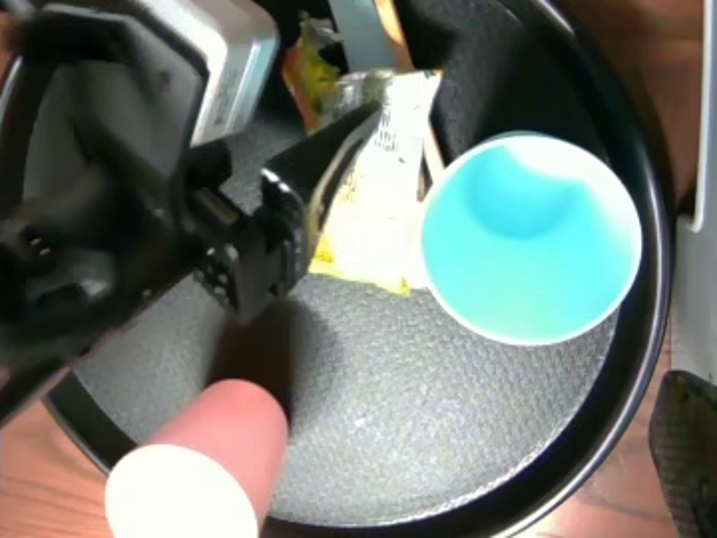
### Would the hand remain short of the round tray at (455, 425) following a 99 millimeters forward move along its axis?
yes

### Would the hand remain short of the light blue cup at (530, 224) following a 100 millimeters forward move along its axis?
yes

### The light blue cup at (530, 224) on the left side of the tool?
no

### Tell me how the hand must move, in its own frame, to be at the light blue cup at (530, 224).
94 millimeters right, 66 millimeters down, 194 millimeters forward

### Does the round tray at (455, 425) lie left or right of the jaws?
right

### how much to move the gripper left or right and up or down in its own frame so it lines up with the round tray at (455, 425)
69 millimeters right, 183 millimeters down

